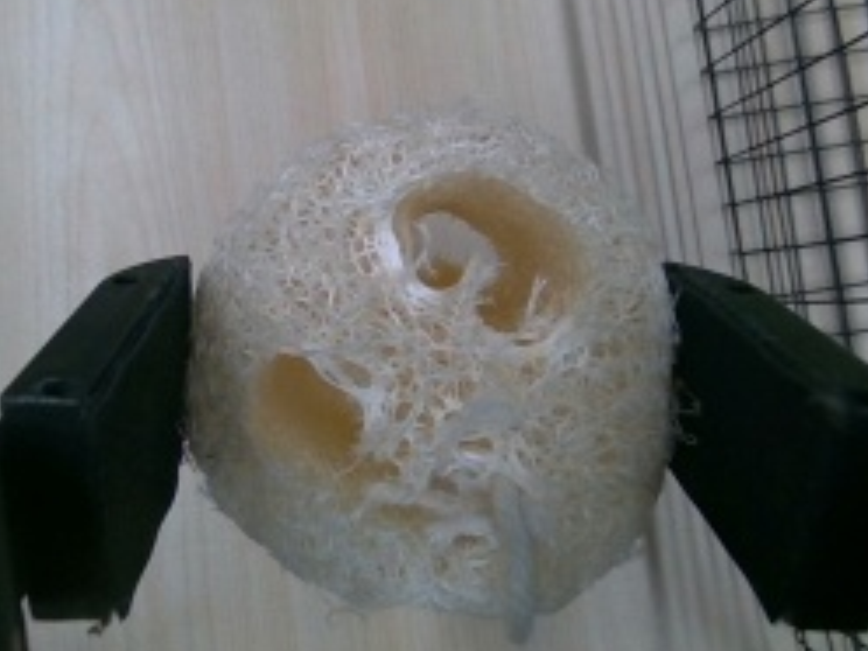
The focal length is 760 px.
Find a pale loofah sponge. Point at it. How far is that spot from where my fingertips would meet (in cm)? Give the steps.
Where the fingertips would meet: pixel (405, 296), depth ≈ 11.2 cm
Pale loofah sponge: pixel (432, 362), depth ≈ 8.1 cm
Ahead = object depth − fingertip depth = 8.1 − 11.2 = -3.1 cm
Right of the fingertips ≈ 0.0 cm
Down from the fingertips ≈ 0.5 cm
Straight-line distance = √(ahead² + right² + down²) = √((-3.1)² + 0.0² + 0.5²) = 3.1 cm
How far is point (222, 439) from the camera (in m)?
0.088
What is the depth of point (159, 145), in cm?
22.3
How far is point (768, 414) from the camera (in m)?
0.074
